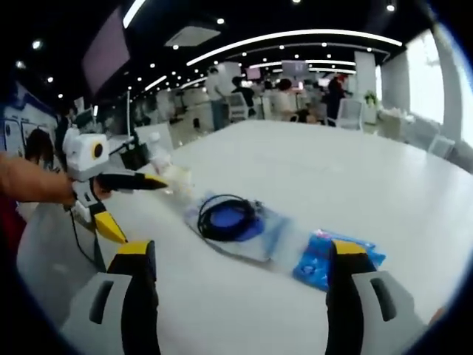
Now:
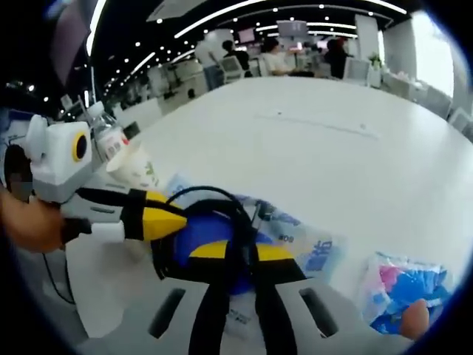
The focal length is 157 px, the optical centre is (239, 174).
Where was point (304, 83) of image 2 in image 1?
[296, 129]
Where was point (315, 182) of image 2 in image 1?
[286, 197]
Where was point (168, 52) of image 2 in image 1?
[179, 77]
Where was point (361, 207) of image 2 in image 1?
[310, 209]
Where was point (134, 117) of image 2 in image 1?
[144, 138]
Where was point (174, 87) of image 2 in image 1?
[179, 113]
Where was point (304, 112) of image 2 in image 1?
[289, 156]
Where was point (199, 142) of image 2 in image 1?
[218, 172]
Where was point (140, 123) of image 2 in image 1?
[149, 146]
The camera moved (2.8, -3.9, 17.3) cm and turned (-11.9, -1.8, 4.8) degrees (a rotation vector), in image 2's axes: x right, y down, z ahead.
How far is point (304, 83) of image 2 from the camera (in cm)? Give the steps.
In image 1: (296, 129)
Lens distortion: too large to triangulate
Estimated depth ≈ 59.0 cm
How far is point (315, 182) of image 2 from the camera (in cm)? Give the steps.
In image 1: (286, 197)
Lens distortion: too large to triangulate
Estimated depth ≈ 17.8 cm
